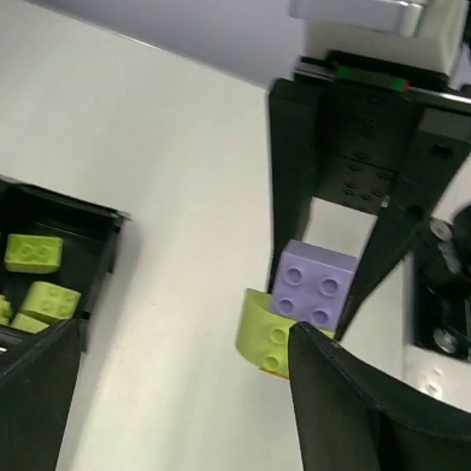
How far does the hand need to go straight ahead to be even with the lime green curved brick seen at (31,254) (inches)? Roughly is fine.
9in
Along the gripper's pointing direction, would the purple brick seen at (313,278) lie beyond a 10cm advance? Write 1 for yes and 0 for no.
0
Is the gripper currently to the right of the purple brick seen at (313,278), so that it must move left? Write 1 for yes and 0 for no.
0
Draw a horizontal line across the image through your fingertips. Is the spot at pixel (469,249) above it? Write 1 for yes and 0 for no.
1
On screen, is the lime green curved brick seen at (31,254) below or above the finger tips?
above
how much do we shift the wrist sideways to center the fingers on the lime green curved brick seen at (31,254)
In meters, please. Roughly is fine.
left by 0.16m
